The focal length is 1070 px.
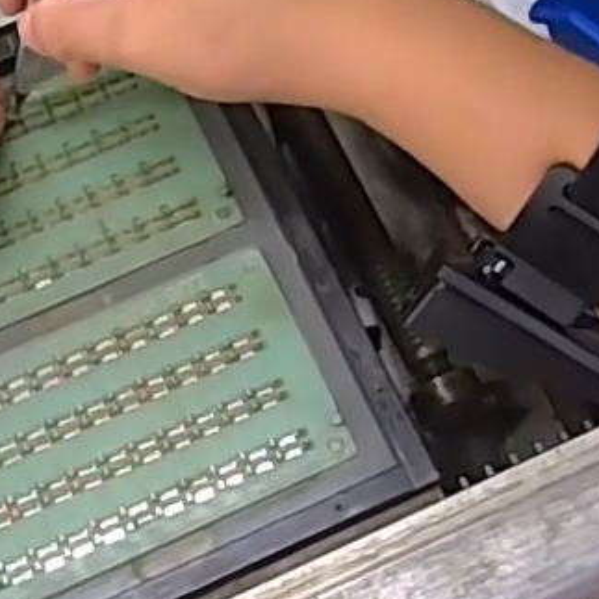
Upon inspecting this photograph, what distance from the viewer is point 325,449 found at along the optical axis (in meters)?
0.36

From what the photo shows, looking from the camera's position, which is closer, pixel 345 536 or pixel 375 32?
pixel 375 32

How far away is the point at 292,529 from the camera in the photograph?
1.108ft

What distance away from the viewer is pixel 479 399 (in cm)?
42.6

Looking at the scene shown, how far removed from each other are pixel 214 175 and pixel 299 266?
0.158 feet

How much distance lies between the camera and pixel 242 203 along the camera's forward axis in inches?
15.38

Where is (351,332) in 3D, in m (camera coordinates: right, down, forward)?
(0.018, 0.012, 0.364)

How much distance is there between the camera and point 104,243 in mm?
383

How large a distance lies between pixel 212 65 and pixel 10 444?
0.493 feet

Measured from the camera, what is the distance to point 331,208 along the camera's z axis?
0.47 meters

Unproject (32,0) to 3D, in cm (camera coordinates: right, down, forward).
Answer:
(-7.9, -8.8, 32.3)

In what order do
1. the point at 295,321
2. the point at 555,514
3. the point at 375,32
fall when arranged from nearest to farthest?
the point at 375,32 → the point at 555,514 → the point at 295,321

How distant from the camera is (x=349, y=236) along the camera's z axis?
46.4 cm

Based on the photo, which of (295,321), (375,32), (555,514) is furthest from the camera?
(295,321)

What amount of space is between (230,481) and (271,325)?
57 mm

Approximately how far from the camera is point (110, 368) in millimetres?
369

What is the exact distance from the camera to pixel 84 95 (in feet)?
1.33

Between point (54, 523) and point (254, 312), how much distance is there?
0.10 metres

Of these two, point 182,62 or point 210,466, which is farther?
point 210,466

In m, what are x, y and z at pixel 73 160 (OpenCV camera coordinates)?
(-0.083, -0.051, 0.396)

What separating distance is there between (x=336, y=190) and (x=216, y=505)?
17.1 cm

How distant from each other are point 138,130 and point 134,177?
1.9cm

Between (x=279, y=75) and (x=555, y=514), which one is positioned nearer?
(x=279, y=75)
